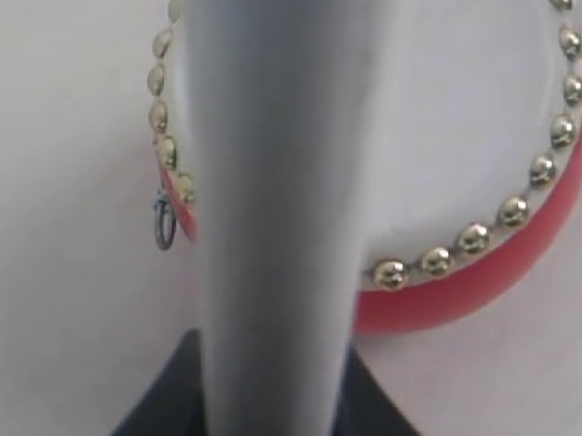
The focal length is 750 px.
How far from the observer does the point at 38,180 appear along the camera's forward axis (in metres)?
0.333

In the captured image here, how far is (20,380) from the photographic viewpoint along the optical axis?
311mm

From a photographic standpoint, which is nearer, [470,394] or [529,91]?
[529,91]

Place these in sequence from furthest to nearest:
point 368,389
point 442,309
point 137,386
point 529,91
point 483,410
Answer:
point 137,386 → point 483,410 → point 442,309 → point 529,91 → point 368,389

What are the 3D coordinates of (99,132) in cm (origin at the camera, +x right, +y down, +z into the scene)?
(-8.7, -3.9, 33.5)

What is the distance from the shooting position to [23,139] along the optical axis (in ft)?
1.114

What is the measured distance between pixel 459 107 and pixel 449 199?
25 millimetres

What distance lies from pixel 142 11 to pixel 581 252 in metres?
0.219

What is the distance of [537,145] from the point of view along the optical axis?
196 mm

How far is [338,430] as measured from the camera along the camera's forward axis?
0.088m

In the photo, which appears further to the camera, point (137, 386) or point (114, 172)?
point (114, 172)

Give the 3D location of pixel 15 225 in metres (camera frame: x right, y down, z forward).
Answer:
(-0.122, 0.003, 0.329)

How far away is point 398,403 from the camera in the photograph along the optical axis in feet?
0.941

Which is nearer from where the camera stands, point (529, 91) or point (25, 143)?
point (529, 91)

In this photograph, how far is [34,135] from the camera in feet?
1.113

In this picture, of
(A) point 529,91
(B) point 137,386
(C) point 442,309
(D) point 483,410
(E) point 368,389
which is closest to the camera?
(E) point 368,389

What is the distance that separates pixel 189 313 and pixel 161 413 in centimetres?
22.1

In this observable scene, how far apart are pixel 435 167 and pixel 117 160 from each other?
17.7cm

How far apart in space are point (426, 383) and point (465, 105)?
0.128 meters

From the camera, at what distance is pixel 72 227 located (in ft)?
1.066

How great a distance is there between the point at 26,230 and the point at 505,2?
0.224 metres

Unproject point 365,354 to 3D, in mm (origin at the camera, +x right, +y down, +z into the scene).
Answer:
(29, 53, 292)

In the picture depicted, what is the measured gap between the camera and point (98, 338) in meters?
0.311
